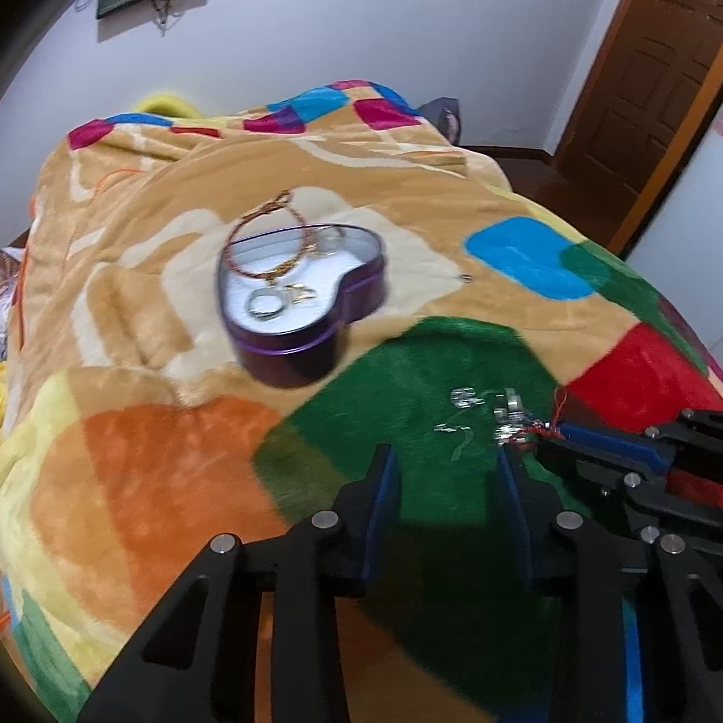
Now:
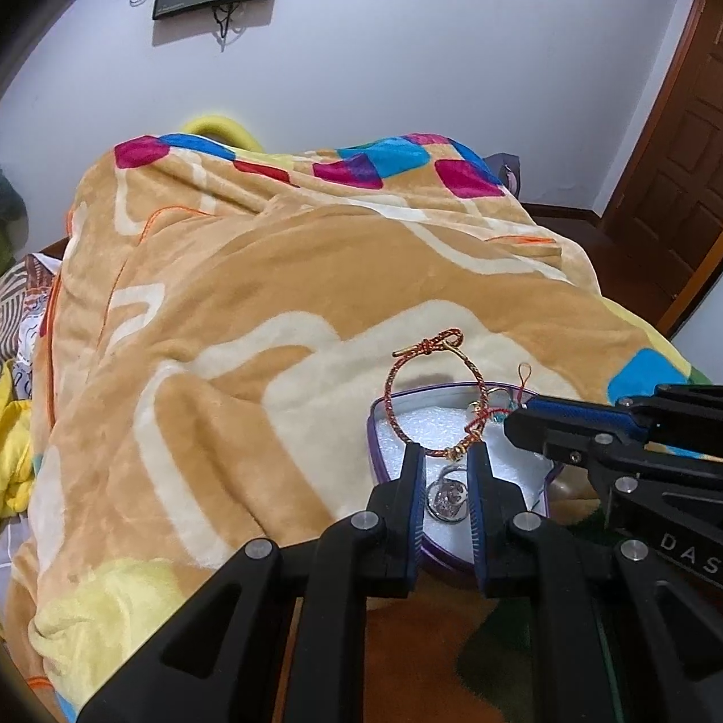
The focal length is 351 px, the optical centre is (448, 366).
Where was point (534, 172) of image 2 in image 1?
[480, 115]
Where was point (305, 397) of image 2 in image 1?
[192, 265]
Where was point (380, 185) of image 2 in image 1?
[303, 129]
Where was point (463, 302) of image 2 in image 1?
[331, 187]
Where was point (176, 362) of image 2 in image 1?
[106, 262]
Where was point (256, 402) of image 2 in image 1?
[157, 274]
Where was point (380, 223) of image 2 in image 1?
[274, 143]
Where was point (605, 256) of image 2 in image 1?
[557, 191]
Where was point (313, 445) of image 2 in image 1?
[189, 292]
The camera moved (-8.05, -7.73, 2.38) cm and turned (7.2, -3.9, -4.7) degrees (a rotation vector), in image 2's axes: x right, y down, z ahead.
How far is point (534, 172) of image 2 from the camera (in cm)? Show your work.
In image 1: (480, 115)
Lens distortion: too large to triangulate
Depth ≈ 158.7 cm
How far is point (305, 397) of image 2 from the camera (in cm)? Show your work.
In image 1: (192, 265)
Lens distortion: too large to triangulate
Depth ≈ 18.6 cm
